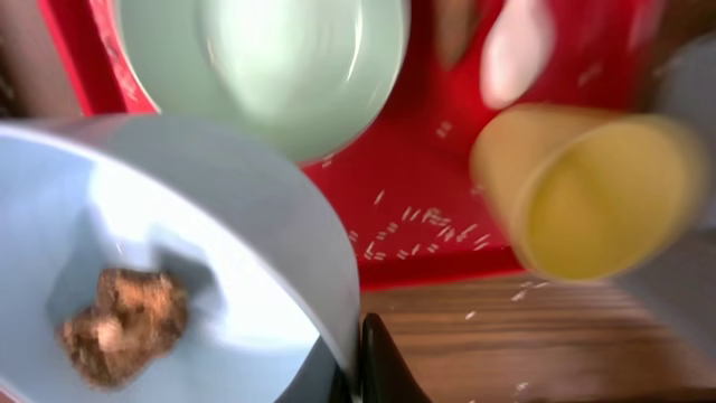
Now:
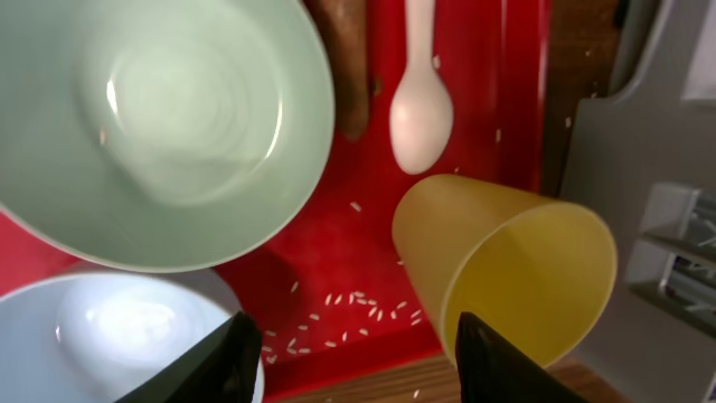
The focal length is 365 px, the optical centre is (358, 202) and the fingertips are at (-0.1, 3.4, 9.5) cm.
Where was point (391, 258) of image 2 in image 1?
[466, 184]
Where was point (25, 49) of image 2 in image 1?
out of view
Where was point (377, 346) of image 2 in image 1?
[443, 262]
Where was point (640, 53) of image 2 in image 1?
out of view
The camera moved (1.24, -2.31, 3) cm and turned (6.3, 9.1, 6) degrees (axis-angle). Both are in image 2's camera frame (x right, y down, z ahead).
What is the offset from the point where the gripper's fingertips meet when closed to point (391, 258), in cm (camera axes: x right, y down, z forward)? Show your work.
Match in image 1: (466, 184)
Lens distortion: small
With the camera's turn undone = (466, 184) rotated by (-6.3, -9.1, -6) degrees = (405, 216)
Disparity in y = 216 − 258 = -42 px
Pixels from centre = 216 − 202 = 14 px
Depth = (focal length × move down − pixels from centre × move ahead) ÷ disparity = (365 × (-2.31) − 14 × 3) ÷ (-42) = (-843.15 − 42) ÷ (-42) = -885.15 ÷ (-42) = 21.1 cm
Right of the camera = (x − centre x) × depth ÷ focal length = (391 − 358) × 21.1 ÷ 365 = 1.9 cm
Down from the camera = (y − centre y) × depth ÷ focal length = (258 − 202) × 21.1 ÷ 365 = 3.2 cm
From the fingertips = (right, down, depth) − fingertips = (1.9, 3.2, 21.1) − (-0.1, 3.4, 9.5) = (2.0, -0.2, 11.6) cm
If I closed now, would that point be between the fingertips? no
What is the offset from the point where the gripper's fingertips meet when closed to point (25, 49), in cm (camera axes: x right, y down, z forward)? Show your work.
Match in image 1: out of view, so can't triangulate
Depth by eye ≈ 13.7 cm
Right of the camera ≈ -12.7 cm
Down from the camera ≈ -5.8 cm
From the fingertips = (right, down, depth) − fingertips = (-12.7, -5.8, 13.7) − (-0.1, 3.4, 9.5) = (-12.6, -9.2, 4.2) cm
If I closed now, would that point be between the fingertips? no
